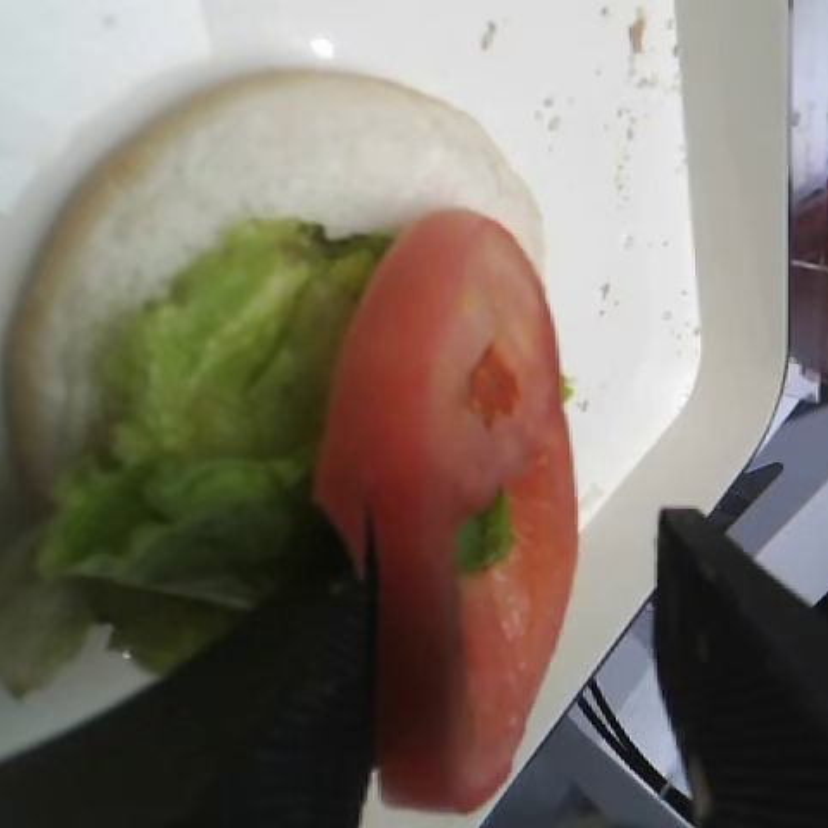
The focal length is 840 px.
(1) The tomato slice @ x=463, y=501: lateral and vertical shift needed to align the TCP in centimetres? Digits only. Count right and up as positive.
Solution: -0.9, 1.6
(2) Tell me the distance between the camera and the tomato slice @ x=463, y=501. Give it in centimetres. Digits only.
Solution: 10.7
